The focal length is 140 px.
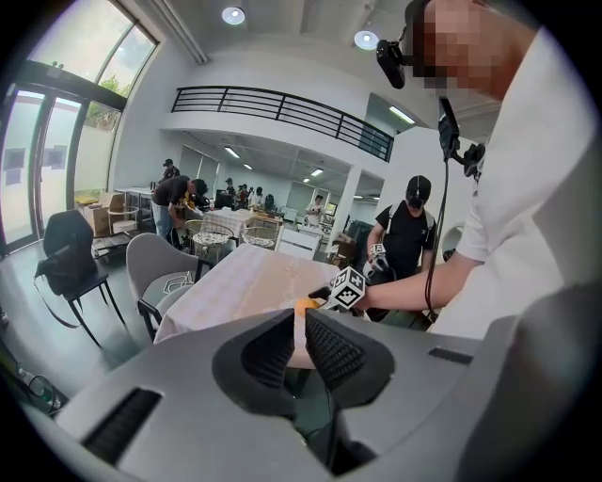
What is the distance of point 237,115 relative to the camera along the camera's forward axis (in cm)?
245.6

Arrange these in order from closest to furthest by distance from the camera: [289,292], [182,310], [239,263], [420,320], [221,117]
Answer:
1. [182,310]
2. [289,292]
3. [239,263]
4. [420,320]
5. [221,117]

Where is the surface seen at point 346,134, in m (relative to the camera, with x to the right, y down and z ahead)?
(1.114, -2.618, 2.934)

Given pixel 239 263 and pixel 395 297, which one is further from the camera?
pixel 239 263

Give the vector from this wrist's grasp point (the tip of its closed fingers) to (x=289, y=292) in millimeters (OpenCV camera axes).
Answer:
(-59, 167, 470)

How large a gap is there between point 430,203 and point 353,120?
8.833ft

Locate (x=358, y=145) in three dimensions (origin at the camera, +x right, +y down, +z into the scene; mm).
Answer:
(1455, -2407, 3065)

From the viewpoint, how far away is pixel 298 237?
4.198 ft

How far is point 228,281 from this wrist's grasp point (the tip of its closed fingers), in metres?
0.527

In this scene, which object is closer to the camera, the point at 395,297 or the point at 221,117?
the point at 395,297

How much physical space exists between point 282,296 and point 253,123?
363.0 cm

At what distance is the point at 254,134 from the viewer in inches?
104.18

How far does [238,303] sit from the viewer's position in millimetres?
435

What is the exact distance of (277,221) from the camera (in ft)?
12.879

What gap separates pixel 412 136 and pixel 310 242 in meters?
3.591

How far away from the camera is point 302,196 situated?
5.578 metres

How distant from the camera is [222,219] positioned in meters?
1.918

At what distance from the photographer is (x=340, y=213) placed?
3.439 metres

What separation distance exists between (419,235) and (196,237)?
215.1 cm

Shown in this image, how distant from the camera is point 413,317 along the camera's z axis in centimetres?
166.3

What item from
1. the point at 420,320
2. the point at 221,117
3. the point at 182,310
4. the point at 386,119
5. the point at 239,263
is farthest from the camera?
the point at 386,119

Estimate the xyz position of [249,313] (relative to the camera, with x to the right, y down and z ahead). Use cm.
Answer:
(-16.6, 23.4, 41.3)

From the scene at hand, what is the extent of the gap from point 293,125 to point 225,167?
3.951 m

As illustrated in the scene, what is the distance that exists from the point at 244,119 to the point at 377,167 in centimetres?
341.8

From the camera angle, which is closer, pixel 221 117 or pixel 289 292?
pixel 289 292

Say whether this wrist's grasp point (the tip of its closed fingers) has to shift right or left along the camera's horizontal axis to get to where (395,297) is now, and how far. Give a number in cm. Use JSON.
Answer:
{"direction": "right", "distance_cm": 26.2}

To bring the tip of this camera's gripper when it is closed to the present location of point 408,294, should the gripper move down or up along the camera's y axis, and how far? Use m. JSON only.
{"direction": "down", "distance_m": 0.099}
